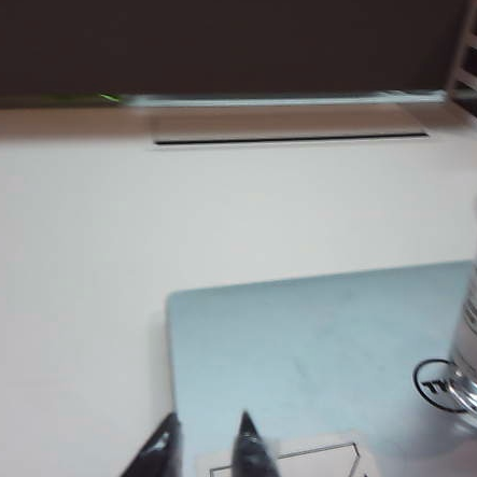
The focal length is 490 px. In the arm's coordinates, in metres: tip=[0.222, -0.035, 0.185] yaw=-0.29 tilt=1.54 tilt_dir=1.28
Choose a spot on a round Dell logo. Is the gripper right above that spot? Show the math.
Round Dell logo: pixel (438, 383)
Spot straight below the gripper: below the image
Gap right in the image ≈ 0.120 m
Gap up in the image ≈ 0.146 m
Image right, in the arm's axes = (cos(yaw), sin(yaw)) = (cos(-0.29), sin(-0.29)) = (0.958, -0.286)
Image up, in the arm's axes = (-sin(yaw), cos(yaw)) = (0.286, 0.958)
Move = gap right × image right + gap up × image up = 0.120 × (0.958, -0.286) + 0.146 × (0.286, 0.958) = (0.157, 0.106) m
Goal = tip + move = (0.222, -0.035) + (0.157, 0.106) = (0.379, 0.071) m
Length of the move = √(0.157² + 0.106²) = 0.189 m
Lined up (within 0.02 m)? 0.189 ≥ 0.02, so no
